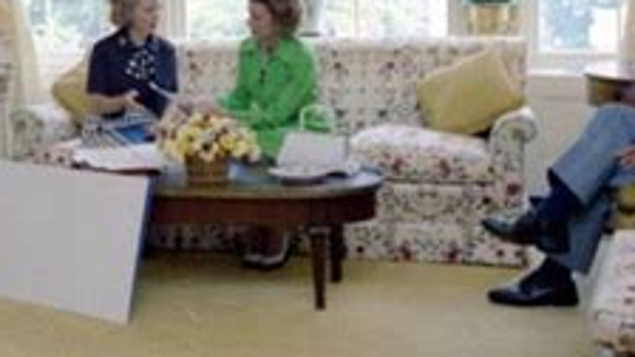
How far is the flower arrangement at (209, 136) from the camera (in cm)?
439.8
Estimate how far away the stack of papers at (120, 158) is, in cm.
457.8
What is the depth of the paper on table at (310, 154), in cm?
451.2
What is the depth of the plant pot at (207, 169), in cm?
441.0
